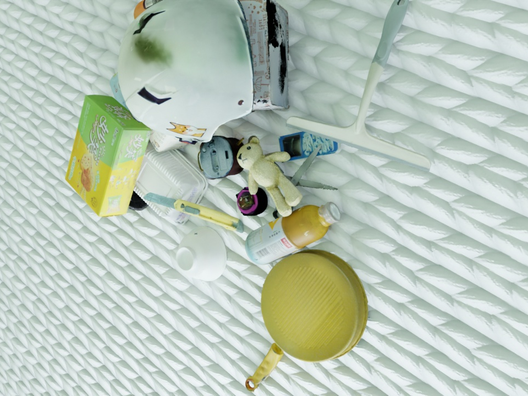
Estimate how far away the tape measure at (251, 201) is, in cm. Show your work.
Edges: (236, 201), (268, 201)
Real span across the line of sight ≈ 6.0 cm
Apparent span = 268 - 236 = 32 px
Focal length ≈ 500 px
Depth = focal length · real span / apparent span = 500 · 6.0 / 32 = 93.8 cm
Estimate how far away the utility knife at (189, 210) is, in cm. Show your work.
Edges: (147, 193), (244, 227)
Real span across the line of sight ≈ 20.6 cm
Apparent span = √((244 - 147)² + (227 - 193)²) = 103 px
Depth = focal length · real span / apparent span = 500 · 20.6 / 103 = 100.0 cm
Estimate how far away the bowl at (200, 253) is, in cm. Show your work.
Edges: (202, 226), (202, 280)
Real span across the line of sight ≈ 11.3 cm
Apparent span = 280 - 226 = 54 px
Depth = focal length · real span / apparent span = 500 · 11.3 / 54 = 104.6 cm
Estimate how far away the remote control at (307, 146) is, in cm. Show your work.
Edges: (280, 150), (336, 141)
Real span across the line of sight ≈ 9.9 cm
Apparent span = √((336 - 280)² + (150 - 141)²) = 57 px
Depth = focal length · real span / apparent span = 500 · 9.9 / 57 = 86.8 cm
